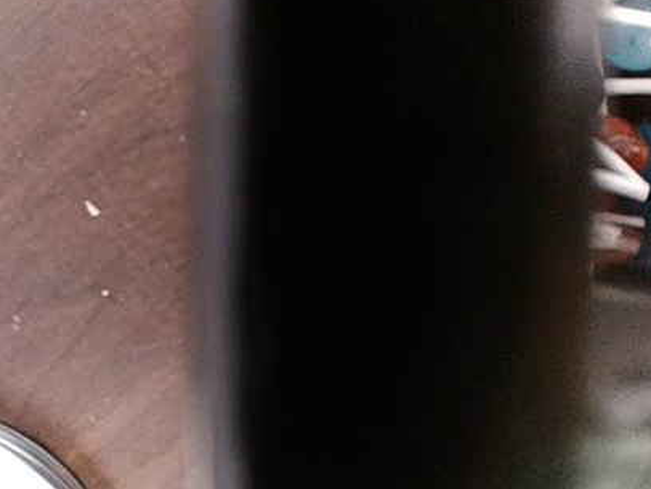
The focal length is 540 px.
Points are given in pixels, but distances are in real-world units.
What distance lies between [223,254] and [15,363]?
0.069 meters

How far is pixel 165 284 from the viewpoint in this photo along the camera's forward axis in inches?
5.13

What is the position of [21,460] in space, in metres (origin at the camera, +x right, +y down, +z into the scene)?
(-0.083, 0.059, 0.124)

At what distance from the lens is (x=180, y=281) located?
130 millimetres

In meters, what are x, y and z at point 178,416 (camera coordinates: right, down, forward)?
(-0.039, 0.046, 0.136)

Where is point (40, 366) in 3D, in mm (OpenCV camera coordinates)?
(-78, 33, 131)

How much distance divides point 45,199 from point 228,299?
5.4 centimetres

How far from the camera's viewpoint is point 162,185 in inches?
4.98

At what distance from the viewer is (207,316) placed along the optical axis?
132 millimetres

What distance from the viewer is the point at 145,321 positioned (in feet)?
0.431

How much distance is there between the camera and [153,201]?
12.7 cm

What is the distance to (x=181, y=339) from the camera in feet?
0.436

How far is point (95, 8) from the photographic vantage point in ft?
0.387

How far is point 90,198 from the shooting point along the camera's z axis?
12.6 centimetres

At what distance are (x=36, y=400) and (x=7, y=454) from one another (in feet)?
0.060

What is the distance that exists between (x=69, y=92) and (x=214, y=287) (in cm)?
6.2

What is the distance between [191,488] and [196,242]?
7.1cm
